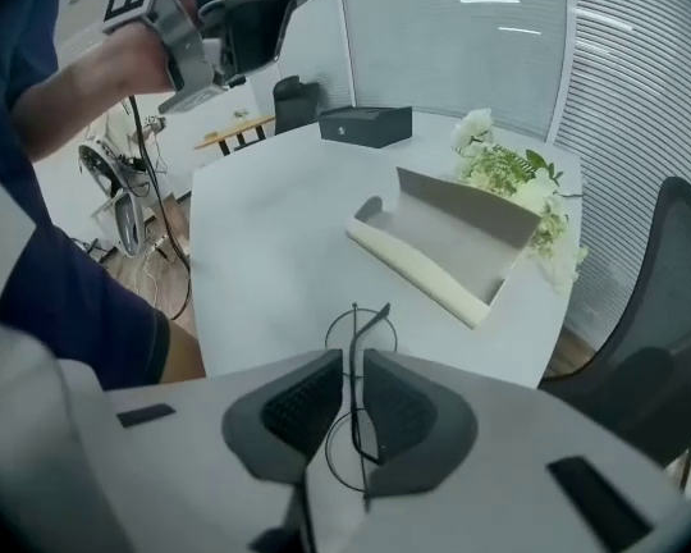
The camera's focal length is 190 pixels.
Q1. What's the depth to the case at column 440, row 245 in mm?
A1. 190 mm

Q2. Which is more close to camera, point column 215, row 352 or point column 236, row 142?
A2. point column 215, row 352

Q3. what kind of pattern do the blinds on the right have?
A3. thin horizontal stripes

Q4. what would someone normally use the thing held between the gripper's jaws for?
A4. helping them see clearly

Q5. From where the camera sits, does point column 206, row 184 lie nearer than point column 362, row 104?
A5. yes

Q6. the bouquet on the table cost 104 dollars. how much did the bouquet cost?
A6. the bouquet cost 104 dollars.

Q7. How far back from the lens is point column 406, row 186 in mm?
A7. 219 mm

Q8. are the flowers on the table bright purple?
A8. no, they're mostly white

